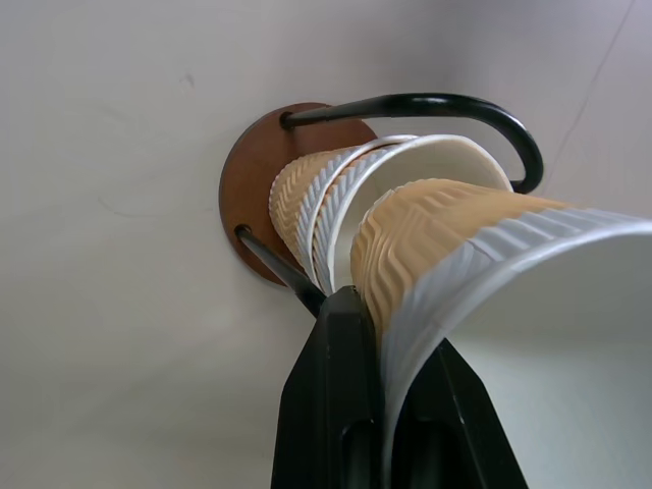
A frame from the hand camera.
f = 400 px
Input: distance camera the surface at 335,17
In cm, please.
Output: Roughly 23.0 centimetres
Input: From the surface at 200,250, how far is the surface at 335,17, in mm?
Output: Roughly 155 millimetres
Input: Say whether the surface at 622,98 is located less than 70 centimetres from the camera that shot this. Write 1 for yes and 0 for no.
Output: 1
